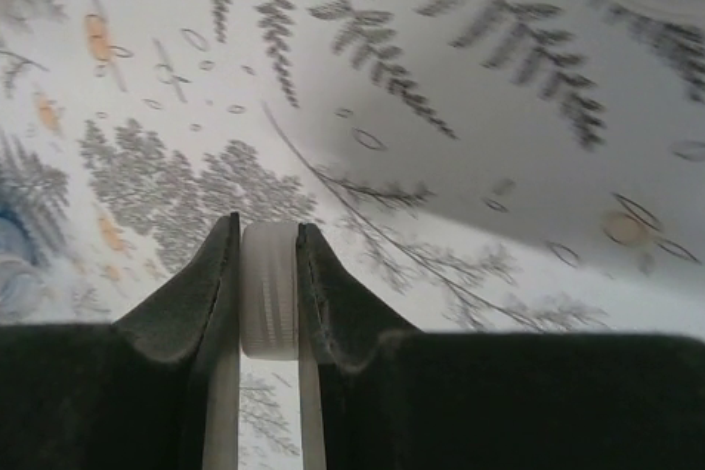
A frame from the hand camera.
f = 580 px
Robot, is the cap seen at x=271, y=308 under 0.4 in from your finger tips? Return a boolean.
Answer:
False
